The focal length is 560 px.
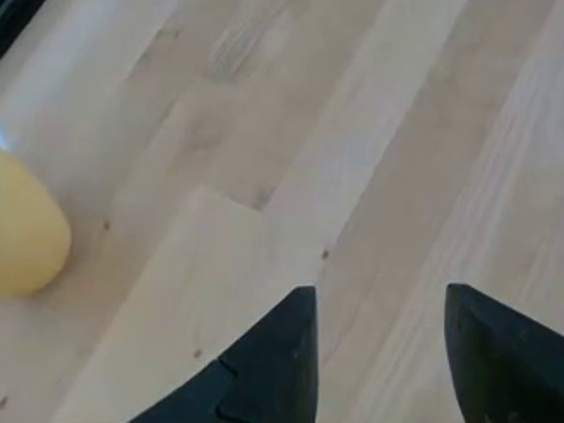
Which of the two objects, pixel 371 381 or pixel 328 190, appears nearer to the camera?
pixel 371 381

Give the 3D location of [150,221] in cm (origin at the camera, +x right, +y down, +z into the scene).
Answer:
(-7.6, 0.6, 33.2)

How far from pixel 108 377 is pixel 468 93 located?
249mm

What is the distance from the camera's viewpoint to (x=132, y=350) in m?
0.305

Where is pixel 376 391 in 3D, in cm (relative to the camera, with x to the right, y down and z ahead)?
(4.5, 8.4, 25.8)

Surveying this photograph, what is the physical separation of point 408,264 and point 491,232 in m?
0.044

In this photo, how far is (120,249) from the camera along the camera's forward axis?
1.085 ft

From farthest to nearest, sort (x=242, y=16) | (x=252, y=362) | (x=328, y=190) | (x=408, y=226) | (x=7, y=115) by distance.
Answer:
(x=7, y=115)
(x=242, y=16)
(x=328, y=190)
(x=408, y=226)
(x=252, y=362)

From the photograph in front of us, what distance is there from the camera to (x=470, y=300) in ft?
0.311

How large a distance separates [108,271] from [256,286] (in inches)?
3.60

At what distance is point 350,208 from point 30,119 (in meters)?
0.238

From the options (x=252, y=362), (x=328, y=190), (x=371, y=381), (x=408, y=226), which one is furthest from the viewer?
(x=328, y=190)

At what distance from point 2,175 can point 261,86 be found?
151 millimetres

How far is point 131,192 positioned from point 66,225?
4.2 centimetres

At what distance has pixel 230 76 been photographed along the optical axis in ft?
1.163

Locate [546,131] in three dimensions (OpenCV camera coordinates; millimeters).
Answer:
(138, -42, 279)

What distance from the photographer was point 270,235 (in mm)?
305

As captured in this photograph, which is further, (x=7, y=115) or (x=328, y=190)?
(x=7, y=115)

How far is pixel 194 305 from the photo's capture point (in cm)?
30.3

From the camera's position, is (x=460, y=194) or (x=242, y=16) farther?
(x=242, y=16)

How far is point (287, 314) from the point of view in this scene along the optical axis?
0.300ft

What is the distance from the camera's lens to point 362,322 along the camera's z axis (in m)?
0.272

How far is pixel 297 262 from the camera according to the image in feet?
0.965
